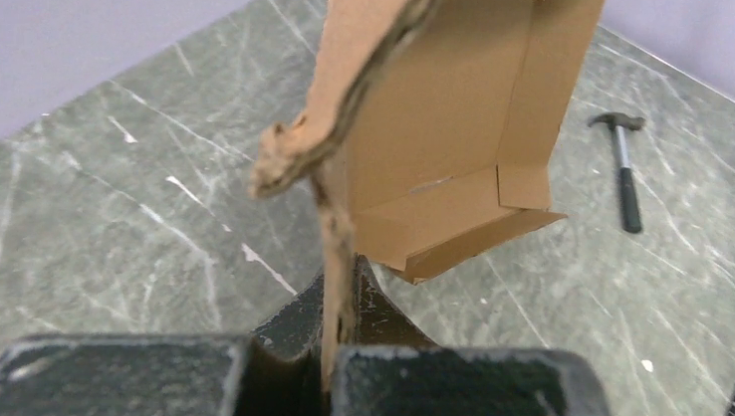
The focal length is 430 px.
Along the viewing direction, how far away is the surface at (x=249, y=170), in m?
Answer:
0.459 meters.
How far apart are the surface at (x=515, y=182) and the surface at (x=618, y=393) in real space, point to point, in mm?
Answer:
215 millimeters.
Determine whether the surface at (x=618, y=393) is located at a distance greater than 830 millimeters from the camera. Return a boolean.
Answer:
False
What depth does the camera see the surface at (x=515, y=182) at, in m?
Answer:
0.443 meters.
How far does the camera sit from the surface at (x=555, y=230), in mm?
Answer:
458 millimeters.
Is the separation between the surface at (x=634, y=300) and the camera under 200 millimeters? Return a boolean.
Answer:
False
